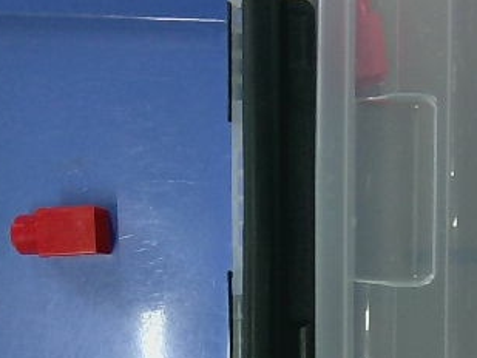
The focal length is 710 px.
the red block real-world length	62mm.
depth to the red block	458mm.
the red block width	32mm.
